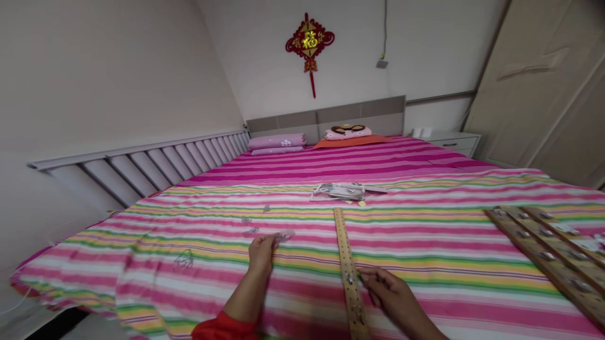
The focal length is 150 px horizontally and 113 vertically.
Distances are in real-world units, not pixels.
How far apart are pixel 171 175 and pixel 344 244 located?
1435 mm

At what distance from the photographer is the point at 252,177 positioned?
110.8cm

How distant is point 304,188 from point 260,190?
269 mm

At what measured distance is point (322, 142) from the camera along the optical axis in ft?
5.533

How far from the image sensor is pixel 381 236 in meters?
0.454

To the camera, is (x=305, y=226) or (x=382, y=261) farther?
(x=305, y=226)

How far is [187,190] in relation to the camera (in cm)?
102.1

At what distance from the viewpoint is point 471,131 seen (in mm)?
1878

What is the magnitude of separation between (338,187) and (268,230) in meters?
0.387

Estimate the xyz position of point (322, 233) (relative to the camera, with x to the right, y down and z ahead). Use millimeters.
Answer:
(88, 271, 490)

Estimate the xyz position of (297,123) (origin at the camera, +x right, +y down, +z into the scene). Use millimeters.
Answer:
(20, -864, 2023)

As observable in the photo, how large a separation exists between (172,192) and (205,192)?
10.70 inches

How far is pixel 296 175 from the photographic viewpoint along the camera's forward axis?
3.327 ft

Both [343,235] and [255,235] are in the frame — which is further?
[255,235]

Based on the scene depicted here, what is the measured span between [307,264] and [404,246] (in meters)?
0.278

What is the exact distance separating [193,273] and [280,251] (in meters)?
0.256

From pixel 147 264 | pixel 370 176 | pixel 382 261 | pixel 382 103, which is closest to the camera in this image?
pixel 382 261

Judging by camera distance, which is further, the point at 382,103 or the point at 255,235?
the point at 382,103

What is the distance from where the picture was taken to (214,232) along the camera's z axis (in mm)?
579

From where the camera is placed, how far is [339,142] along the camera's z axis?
5.301ft

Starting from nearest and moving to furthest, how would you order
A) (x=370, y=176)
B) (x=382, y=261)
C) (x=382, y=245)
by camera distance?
(x=382, y=261) → (x=382, y=245) → (x=370, y=176)

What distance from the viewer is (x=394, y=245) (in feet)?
1.374

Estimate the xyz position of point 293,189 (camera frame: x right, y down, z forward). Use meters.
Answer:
(-0.013, 0.132, 0.816)
